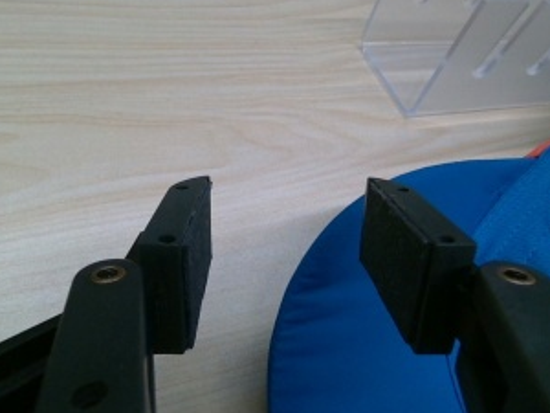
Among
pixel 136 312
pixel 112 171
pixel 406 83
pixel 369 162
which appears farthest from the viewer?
pixel 406 83

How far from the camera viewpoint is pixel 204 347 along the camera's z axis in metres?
0.131

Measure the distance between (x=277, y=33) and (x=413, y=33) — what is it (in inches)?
3.48

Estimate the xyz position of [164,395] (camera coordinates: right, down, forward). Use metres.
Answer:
(-0.034, 0.058, 0.120)

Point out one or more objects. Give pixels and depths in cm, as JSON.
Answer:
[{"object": "blue cap", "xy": [385, 349], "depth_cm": 12.2}]

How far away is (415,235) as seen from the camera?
3.15 inches

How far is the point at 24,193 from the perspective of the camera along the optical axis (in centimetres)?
14.6

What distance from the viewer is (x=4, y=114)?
0.164m

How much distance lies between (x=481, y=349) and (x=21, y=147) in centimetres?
17.1

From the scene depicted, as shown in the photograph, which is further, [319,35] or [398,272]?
[319,35]

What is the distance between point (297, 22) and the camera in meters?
0.253

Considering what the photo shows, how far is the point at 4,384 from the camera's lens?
61 mm

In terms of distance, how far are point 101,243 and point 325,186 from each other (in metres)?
0.097

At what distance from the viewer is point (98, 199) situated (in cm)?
15.2

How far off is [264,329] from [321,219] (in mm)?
55

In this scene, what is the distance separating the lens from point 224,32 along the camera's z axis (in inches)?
9.08

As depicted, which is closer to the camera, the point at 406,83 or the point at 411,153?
the point at 411,153

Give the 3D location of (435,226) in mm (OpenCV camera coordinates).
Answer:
(33, 4, 82)
